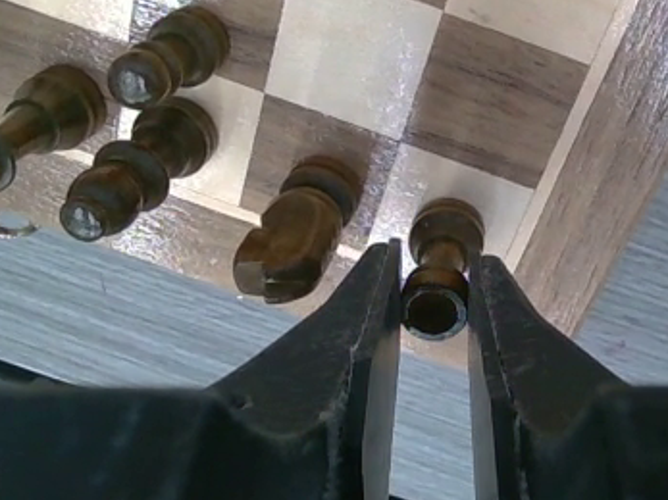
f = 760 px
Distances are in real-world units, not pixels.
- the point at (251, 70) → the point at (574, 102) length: 0.067 m.
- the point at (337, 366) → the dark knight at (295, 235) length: 0.057 m.
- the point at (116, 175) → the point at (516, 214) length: 0.081 m.
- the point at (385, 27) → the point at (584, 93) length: 0.041 m.
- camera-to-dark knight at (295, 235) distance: 0.143 m.
